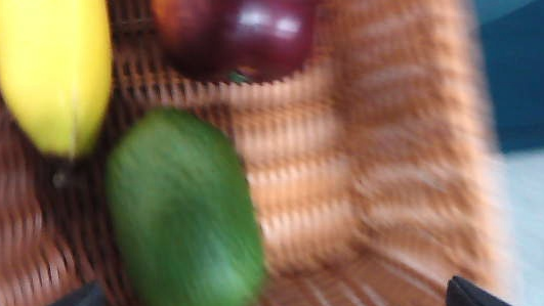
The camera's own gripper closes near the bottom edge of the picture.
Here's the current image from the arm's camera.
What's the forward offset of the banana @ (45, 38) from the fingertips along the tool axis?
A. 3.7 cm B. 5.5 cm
B.
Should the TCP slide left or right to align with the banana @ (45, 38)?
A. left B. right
A.
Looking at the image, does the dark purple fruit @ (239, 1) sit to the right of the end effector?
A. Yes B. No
B.
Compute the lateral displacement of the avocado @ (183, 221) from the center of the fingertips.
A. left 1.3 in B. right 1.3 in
A.
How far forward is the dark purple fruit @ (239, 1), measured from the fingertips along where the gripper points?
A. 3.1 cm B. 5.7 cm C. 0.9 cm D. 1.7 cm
B.
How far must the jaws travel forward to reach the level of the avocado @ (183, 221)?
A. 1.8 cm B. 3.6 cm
B.
